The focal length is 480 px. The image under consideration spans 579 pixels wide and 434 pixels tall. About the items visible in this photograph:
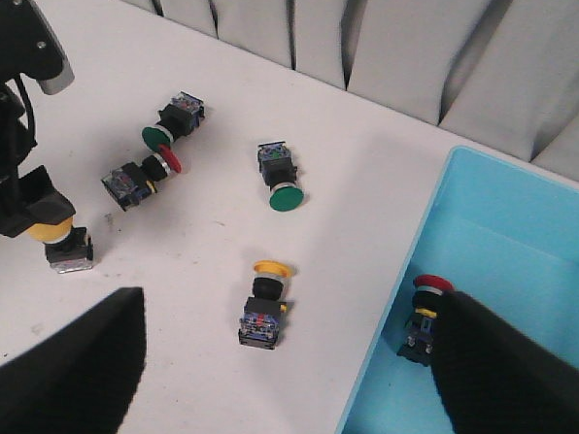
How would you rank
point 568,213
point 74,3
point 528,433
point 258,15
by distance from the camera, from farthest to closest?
point 74,3 → point 258,15 → point 568,213 → point 528,433

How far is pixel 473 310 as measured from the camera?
10.1 centimetres

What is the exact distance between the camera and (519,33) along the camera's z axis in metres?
0.434

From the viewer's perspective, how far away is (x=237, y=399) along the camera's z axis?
0.429m

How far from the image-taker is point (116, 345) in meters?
0.094

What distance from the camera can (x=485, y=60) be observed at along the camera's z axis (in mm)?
484

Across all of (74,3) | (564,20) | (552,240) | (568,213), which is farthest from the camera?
(74,3)

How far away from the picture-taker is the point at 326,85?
63.1cm

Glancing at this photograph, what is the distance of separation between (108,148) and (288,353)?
318 mm

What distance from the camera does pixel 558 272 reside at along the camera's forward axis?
501 millimetres

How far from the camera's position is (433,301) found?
43.9 centimetres

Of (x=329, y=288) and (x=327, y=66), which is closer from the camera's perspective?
(x=329, y=288)

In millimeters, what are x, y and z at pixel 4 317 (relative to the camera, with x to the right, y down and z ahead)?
(-267, 94, 455)

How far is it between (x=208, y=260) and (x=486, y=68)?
0.346m

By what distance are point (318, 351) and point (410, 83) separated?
1.055ft

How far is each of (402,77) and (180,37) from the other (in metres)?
0.319

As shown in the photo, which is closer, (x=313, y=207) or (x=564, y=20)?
(x=564, y=20)

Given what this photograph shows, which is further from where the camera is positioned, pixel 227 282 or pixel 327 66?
pixel 327 66

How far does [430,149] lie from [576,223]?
18.3 cm

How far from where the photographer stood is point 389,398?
1.423 ft

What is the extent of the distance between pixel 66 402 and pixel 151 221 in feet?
1.494

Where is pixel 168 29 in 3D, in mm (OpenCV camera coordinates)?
(-170, -264, 674)

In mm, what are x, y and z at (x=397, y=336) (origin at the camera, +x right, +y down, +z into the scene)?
(104, 114, 462)
